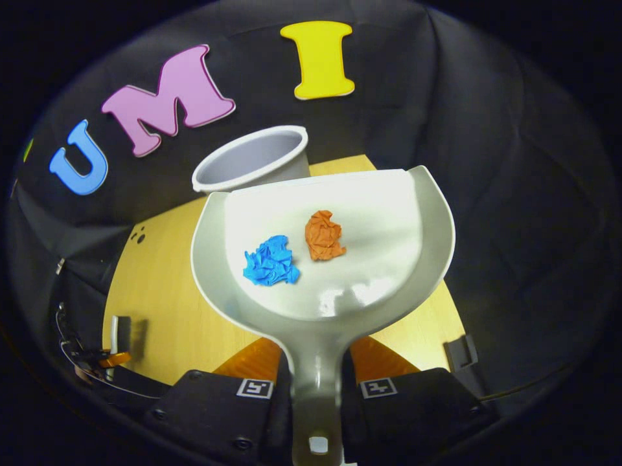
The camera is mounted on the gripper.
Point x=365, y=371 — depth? 7.1 centimetres
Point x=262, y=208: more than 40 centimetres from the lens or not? no
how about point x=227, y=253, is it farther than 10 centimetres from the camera yes
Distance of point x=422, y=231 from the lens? 14.2 centimetres
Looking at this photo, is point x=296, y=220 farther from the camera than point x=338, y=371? yes
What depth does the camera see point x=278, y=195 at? 18.3 centimetres
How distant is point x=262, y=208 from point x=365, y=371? 16.3 centimetres
